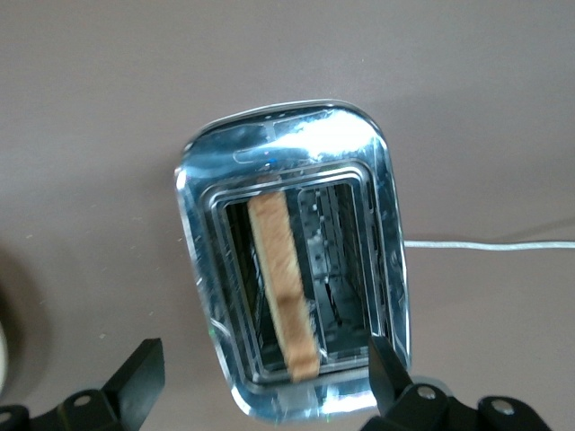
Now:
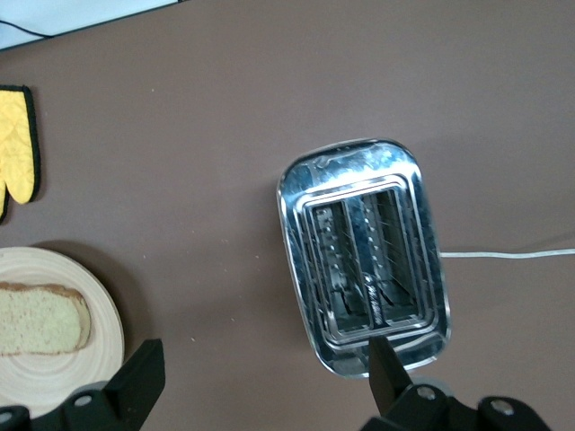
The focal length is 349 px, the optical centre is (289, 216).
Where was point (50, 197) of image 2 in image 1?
out of view
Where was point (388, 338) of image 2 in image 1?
[329, 378]
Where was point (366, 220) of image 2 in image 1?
[307, 225]
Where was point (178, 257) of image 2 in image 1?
[76, 237]
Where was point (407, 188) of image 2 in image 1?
[368, 179]
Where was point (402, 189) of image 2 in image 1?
[362, 181]
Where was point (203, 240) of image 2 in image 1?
[108, 217]
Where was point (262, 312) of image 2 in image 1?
[188, 306]
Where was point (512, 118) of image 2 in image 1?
[515, 74]
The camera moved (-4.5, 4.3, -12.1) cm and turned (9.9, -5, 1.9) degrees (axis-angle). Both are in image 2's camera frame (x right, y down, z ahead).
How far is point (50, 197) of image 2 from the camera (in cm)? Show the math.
In image 1: out of view, so can't triangulate
Estimated depth ≈ 55.5 cm
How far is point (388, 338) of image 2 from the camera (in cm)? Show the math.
In image 1: (329, 378)
Lens distortion: small
With the camera's turn undone = (329, 378) rotated by (-9.9, 5, -1.9) degrees = (373, 460)
Shift in y = 460 - 338 = 122 px
Pixels from centre = 460 - 216 = 244 px
Depth = (focal length * move down - pixels from centre * move ahead) / shift = (349 * 4.3 - 244 * (-12.1)) / 122 = (1500.7 - (-2952.4)) / 122 = 4453.1 / 122 = 36.5 cm
